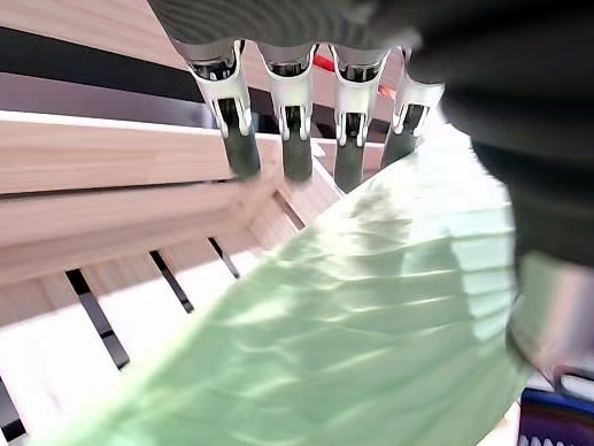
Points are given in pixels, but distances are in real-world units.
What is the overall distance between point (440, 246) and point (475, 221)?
0.091 feet

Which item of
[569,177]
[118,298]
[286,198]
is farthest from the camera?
[286,198]

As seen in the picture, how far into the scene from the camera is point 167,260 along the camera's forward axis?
0.439m

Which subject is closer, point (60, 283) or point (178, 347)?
point (178, 347)

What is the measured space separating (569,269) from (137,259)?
0.418 meters

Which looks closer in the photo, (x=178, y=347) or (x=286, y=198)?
(x=178, y=347)

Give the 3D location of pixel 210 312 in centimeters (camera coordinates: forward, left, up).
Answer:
(9.8, 2.3, -2.4)

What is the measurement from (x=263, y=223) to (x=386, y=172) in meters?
0.403

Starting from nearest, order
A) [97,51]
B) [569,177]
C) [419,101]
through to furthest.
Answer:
[569,177], [419,101], [97,51]

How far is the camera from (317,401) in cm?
9.3

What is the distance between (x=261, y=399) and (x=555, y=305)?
76mm

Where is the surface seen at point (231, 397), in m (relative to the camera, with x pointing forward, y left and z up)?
(0.095, 0.017, -0.046)

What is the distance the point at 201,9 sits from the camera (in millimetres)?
82

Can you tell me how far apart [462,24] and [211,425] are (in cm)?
10.3

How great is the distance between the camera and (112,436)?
92mm

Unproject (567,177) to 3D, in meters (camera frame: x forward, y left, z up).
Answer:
(0.060, -0.047, 0.008)

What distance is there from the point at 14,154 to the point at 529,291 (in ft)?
1.000

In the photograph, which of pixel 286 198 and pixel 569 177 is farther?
pixel 286 198

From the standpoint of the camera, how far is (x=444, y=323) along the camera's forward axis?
0.312ft

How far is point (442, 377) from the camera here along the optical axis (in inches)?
3.63

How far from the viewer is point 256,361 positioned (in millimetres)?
95

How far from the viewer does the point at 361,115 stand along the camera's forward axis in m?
0.151

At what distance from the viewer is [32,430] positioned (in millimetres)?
276
